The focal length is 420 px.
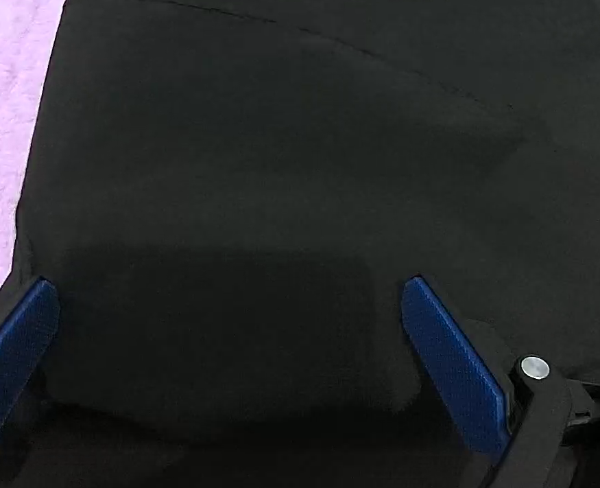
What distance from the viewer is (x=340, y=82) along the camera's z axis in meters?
0.150

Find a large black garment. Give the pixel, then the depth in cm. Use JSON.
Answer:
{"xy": [302, 62], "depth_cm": 14.8}

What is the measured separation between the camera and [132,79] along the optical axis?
13.0 centimetres

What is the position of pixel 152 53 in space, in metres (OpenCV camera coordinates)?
(-0.052, -0.067, 0.134)

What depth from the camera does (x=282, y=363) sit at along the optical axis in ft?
0.396

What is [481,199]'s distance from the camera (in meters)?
0.157

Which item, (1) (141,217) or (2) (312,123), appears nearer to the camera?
(1) (141,217)

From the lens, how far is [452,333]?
0.096 m

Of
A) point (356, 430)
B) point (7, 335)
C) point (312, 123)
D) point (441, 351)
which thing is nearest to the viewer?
point (7, 335)

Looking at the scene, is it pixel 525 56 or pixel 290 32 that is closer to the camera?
pixel 290 32

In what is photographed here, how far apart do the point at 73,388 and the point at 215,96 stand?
0.344 feet

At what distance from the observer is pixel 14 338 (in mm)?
80

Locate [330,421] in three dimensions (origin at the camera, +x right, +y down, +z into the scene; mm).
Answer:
(11, 54, 121)

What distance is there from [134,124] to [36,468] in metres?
0.115

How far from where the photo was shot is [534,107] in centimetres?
18.1

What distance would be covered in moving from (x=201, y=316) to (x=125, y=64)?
91 mm

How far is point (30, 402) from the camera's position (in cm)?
10.0
